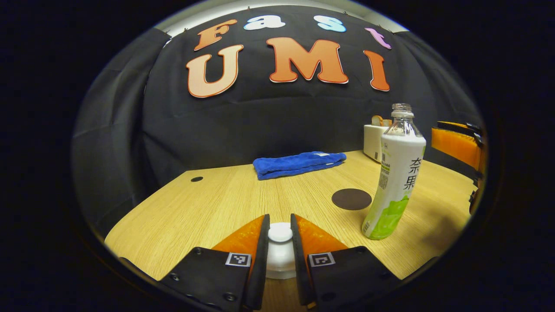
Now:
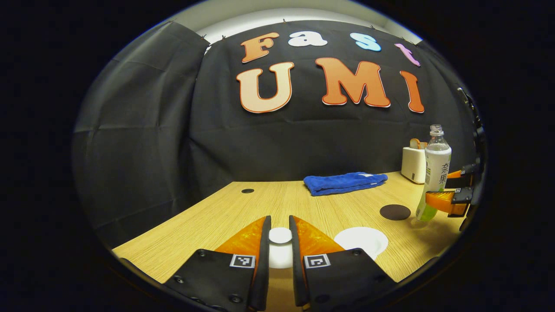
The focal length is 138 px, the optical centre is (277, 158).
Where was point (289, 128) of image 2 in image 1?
[235, 110]
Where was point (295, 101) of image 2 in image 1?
[242, 82]
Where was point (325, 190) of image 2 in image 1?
[272, 173]
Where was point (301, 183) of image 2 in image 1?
[251, 166]
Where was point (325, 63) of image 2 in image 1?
[277, 42]
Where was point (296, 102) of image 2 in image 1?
[243, 82]
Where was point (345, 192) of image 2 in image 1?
[296, 174]
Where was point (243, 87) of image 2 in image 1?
[191, 74]
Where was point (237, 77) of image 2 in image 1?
[187, 65]
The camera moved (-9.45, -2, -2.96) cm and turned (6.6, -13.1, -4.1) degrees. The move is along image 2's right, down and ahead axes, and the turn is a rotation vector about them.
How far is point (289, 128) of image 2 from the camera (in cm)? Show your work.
In image 1: (235, 110)
Lens distortion: too large to triangulate
Depth by eye ≈ 62.7 cm
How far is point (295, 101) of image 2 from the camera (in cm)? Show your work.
In image 1: (242, 82)
Lens distortion: too large to triangulate
Depth by eye ≈ 59.3 cm
